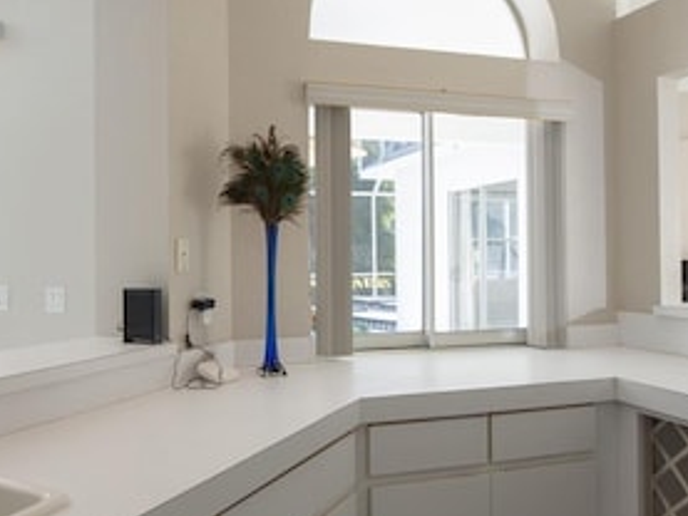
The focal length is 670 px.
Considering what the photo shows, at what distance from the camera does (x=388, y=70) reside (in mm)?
2775

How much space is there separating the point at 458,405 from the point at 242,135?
1253mm

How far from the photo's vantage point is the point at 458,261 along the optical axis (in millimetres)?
3246

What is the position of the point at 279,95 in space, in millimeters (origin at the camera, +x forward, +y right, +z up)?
(2586, -260, 632)

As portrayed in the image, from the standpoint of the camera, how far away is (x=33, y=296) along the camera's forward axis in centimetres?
296

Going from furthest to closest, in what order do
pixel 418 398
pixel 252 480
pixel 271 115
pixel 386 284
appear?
pixel 386 284, pixel 271 115, pixel 418 398, pixel 252 480

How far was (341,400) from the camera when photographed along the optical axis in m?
1.93

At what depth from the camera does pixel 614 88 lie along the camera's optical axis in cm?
317

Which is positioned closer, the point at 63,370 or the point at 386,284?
the point at 63,370

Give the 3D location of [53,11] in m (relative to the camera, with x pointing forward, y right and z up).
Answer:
(2.84, -1.27, 1.08)

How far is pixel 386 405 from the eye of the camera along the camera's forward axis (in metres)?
1.99

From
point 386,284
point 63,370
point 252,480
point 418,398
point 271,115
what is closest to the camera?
point 252,480

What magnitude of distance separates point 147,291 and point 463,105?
5.18 ft

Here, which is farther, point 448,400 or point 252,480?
point 448,400

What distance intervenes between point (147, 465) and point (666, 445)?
1830mm

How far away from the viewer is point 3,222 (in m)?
3.03

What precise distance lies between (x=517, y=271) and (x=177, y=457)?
2225mm

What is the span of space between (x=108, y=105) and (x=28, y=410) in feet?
3.56

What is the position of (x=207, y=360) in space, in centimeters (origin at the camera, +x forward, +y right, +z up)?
(215, -45, -33)

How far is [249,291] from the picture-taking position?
8.24ft

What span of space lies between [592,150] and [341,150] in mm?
1214

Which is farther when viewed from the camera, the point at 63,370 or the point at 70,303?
the point at 70,303

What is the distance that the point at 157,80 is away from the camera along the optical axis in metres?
2.14
